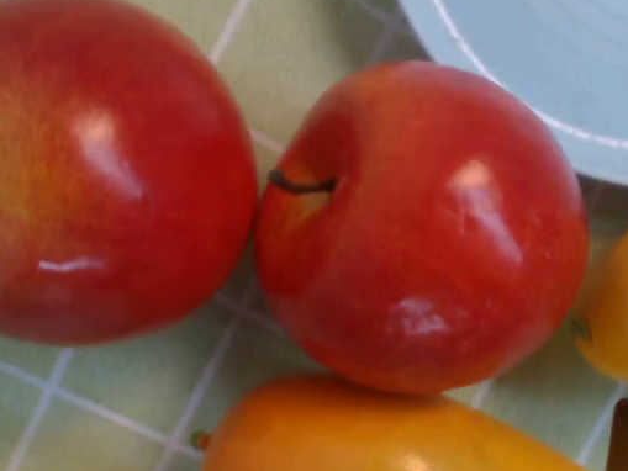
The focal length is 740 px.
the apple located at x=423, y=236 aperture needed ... 8 cm
